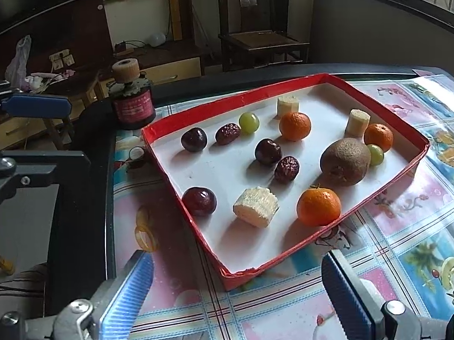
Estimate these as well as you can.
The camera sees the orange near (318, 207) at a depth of 0.199 meters.
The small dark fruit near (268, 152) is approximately 0.026 meters in width.
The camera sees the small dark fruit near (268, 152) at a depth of 0.257 meters.
